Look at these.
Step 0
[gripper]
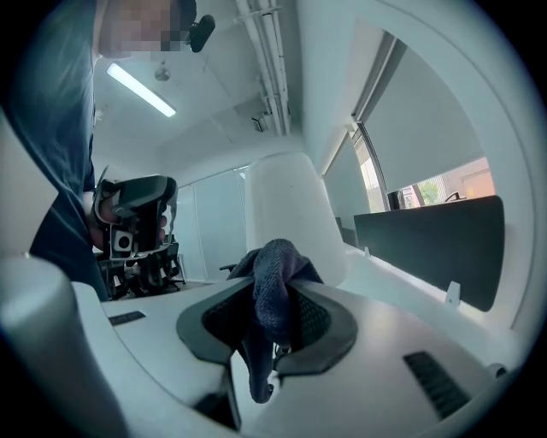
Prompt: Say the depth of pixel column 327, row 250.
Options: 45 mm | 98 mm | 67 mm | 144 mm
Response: 144 mm

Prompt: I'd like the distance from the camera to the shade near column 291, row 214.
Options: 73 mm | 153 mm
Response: 153 mm

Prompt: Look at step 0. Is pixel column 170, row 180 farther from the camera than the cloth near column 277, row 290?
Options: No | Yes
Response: Yes

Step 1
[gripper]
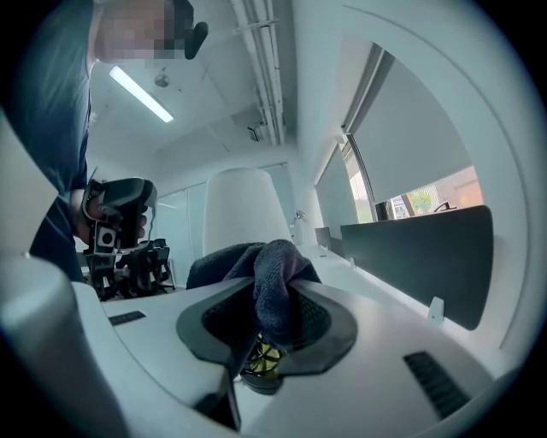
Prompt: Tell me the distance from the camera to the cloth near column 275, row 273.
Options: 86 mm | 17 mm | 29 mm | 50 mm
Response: 86 mm

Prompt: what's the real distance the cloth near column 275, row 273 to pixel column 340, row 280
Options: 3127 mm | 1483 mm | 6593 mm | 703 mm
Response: 703 mm

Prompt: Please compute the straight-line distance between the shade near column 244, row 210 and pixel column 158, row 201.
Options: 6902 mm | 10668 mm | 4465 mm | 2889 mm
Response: 4465 mm

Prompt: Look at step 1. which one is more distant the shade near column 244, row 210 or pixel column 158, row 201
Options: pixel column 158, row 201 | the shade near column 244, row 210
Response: pixel column 158, row 201

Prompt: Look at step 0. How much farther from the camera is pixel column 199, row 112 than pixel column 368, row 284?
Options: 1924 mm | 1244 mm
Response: 1924 mm

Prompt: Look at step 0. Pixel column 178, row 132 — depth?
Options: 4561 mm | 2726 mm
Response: 2726 mm

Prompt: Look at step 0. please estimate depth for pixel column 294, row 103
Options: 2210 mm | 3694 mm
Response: 2210 mm

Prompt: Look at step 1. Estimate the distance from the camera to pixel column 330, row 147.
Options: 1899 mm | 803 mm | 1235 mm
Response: 1235 mm

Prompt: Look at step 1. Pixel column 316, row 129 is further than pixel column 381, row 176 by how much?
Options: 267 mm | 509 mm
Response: 509 mm

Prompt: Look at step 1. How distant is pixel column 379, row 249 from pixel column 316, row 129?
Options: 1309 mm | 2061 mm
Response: 1309 mm

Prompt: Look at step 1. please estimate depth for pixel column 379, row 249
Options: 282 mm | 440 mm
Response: 440 mm

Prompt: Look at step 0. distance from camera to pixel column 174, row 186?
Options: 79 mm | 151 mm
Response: 151 mm

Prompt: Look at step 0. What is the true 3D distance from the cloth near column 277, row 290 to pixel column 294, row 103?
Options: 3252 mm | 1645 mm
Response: 3252 mm

